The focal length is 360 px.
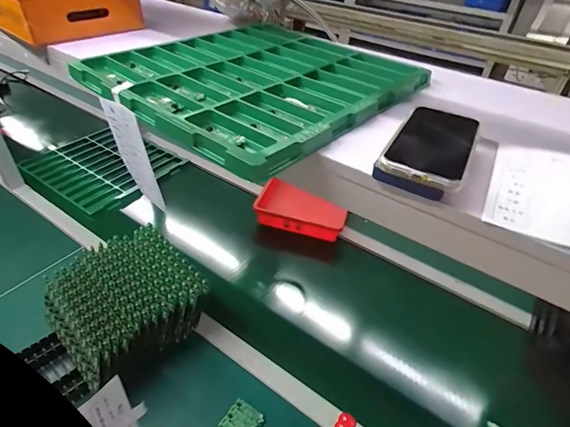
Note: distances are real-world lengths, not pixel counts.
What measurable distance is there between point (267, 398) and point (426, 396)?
0.629 metres

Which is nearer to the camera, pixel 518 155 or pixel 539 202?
pixel 539 202

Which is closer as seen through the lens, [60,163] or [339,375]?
[339,375]

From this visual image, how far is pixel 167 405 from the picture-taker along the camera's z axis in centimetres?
66.8

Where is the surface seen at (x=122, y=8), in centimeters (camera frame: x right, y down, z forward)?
(-29.9, -38.0, 67.2)

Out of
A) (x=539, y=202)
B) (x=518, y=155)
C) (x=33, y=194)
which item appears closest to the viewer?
(x=539, y=202)

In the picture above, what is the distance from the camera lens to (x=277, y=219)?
0.929 m

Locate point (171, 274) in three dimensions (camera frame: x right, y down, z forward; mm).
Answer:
(-211, 113, 676)

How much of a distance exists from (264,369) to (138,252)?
0.335 meters

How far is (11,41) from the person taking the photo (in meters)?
0.625

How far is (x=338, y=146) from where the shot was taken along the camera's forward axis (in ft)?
1.347

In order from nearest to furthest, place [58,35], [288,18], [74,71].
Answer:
[74,71] → [58,35] → [288,18]

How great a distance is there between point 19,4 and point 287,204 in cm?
67.9

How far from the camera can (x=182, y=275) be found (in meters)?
0.675

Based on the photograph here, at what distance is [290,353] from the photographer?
2.351 feet

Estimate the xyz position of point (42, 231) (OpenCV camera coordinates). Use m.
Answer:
(-0.699, 0.053, 1.052)

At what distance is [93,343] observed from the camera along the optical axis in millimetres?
573

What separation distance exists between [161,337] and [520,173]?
595 mm

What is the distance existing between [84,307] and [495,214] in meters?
0.621

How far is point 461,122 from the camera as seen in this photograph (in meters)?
0.409

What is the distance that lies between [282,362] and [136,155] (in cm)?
47.5

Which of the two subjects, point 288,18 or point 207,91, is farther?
point 288,18

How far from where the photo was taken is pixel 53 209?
100.0 cm
